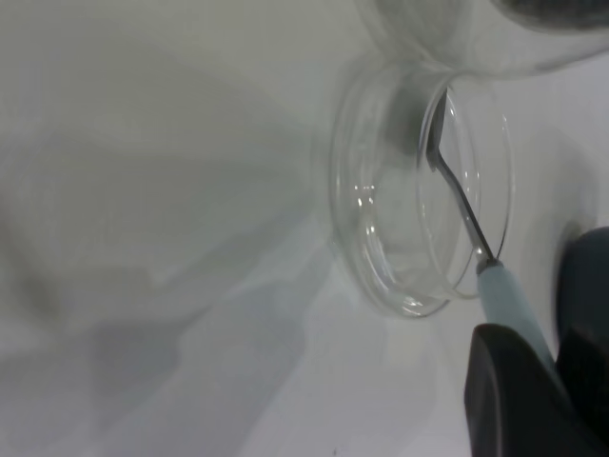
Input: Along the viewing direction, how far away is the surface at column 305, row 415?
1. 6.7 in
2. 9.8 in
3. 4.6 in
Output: 1
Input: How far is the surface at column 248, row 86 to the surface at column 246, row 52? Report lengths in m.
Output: 0.008 m
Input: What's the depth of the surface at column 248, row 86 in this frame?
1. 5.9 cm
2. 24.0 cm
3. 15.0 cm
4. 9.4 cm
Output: 3
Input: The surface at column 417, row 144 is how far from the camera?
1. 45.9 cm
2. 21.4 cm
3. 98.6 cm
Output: 2
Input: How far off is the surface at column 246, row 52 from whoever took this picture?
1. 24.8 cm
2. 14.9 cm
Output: 2
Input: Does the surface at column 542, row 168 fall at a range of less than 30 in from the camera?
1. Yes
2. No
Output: 1
